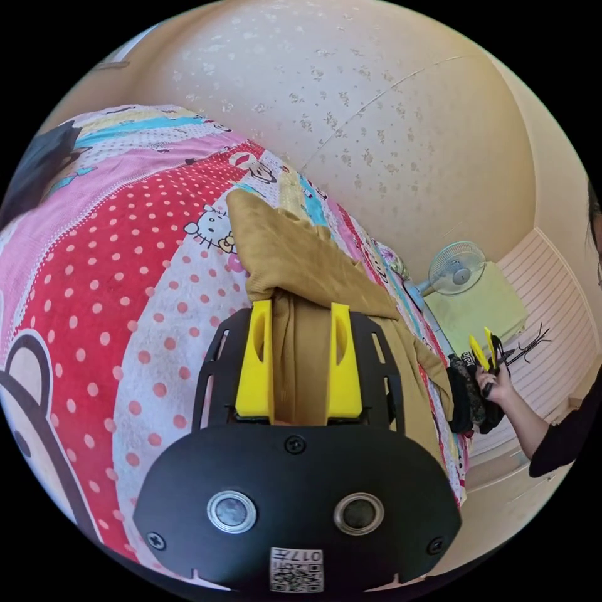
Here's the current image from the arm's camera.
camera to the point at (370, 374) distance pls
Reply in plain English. The depth is 3 inches.
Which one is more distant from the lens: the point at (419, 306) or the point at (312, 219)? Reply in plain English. That would be the point at (419, 306).
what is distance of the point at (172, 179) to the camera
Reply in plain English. Around 7 inches.
